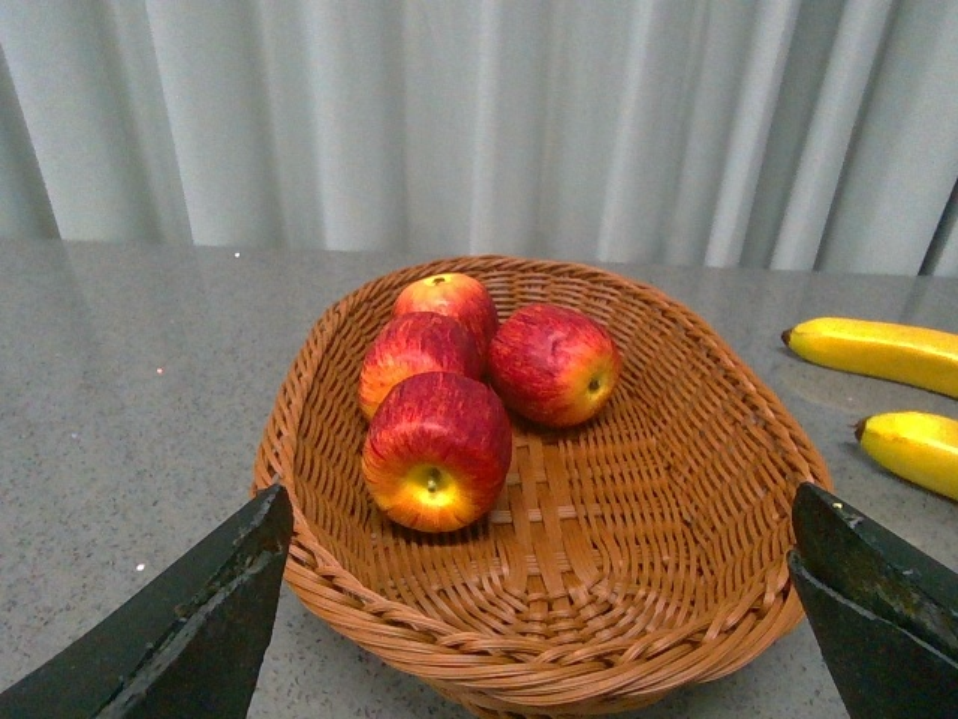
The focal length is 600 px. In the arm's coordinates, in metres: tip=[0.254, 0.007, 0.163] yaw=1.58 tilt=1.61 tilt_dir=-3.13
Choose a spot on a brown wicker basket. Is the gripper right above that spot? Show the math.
Brown wicker basket: pixel (659, 598)
Where the gripper would land: below the picture
Error right in the picture ≈ 0.071 m
Error up in the picture ≈ 0.095 m
Picture right, in the arm's axes = (cos(yaw), sin(yaw)) = (cos(1.58), sin(1.58)) = (-0.009, 1.000)
Picture up, in the arm's axes = (-sin(yaw), cos(yaw)) = (-1.000, -0.009)
Move = error right * picture right + error up * picture up = 0.071 * (-0.009, 1.000) + 0.095 * (-1.000, -0.009) = (-0.096, 0.070) m
Target = tip + move = (0.254, 0.007) + (-0.096, 0.070) = (0.158, 0.077) m
Length of the move = sqrt((-0.096)^2 + 0.070^2) = 0.119 m
Lined up (within 0.02 m)? 0.119 >= 0.02, so no
